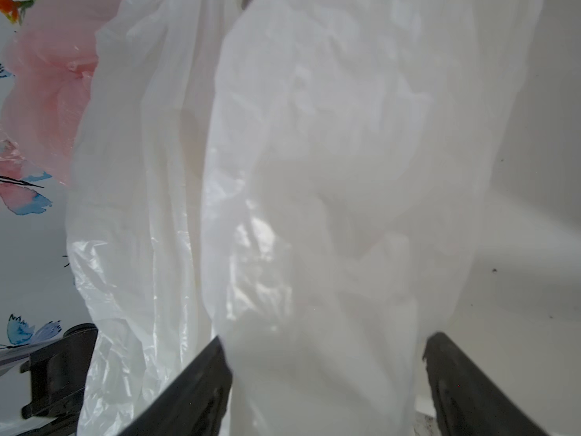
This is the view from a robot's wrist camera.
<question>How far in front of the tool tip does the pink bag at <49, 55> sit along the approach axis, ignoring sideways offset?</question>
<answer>roughly 18.5 centimeters</answer>
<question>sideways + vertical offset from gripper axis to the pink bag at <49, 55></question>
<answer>left: 23.3 centimeters / up: 9.1 centimeters</answer>
